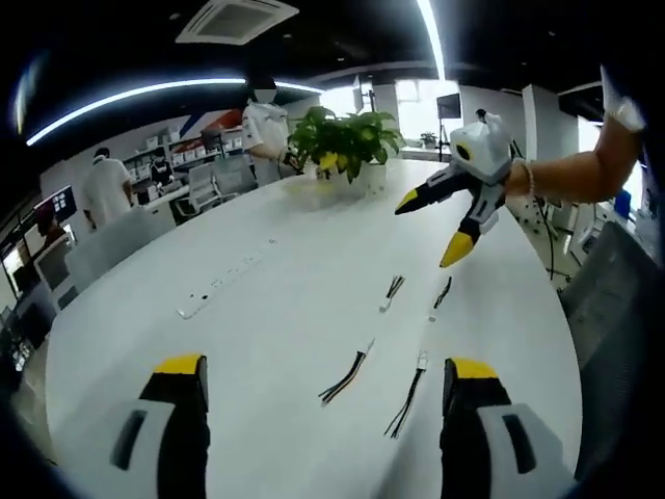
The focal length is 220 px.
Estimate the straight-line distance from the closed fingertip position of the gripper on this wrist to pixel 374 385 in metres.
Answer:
0.105

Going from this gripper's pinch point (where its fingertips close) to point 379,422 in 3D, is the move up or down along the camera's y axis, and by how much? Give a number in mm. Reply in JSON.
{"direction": "down", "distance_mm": 94}

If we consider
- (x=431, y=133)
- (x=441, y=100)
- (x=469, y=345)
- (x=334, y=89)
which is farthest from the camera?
(x=334, y=89)

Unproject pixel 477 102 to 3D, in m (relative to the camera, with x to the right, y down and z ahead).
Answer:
(3.312, -3.509, 3.146)

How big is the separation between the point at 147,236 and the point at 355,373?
274.8cm

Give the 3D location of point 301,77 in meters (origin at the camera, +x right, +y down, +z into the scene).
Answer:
(-0.746, -4.662, 4.210)

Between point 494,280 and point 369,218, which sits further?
point 369,218

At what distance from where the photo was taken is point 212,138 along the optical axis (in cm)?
325.0

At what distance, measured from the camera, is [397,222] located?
0.504 m

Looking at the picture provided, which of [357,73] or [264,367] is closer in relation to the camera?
[264,367]

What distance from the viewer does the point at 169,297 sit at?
0.340 meters

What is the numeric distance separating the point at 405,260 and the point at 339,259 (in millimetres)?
118

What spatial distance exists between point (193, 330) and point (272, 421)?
0.621 ft

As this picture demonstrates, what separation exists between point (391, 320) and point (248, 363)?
0.585ft

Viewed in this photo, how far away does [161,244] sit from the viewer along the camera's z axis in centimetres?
61.8

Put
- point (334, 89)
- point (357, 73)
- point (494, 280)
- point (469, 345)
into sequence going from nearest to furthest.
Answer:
point (469, 345)
point (494, 280)
point (357, 73)
point (334, 89)

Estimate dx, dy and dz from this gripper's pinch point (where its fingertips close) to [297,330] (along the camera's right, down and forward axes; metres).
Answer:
(-0.039, 0.039, 0.136)

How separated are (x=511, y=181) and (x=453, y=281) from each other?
17.5 cm

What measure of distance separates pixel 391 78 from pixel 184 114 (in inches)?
213.22

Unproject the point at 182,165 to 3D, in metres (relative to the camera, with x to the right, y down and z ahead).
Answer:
(-3.849, -2.389, 4.365)

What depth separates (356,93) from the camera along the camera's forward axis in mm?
1739

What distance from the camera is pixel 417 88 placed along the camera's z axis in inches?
148.12

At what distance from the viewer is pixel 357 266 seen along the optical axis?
366 millimetres

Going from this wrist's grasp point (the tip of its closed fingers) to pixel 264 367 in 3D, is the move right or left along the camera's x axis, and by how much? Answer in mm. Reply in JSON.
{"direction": "left", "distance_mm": 71}

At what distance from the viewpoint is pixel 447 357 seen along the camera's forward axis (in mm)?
195

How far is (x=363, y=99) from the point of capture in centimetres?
169.3

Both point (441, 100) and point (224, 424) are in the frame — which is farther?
point (441, 100)
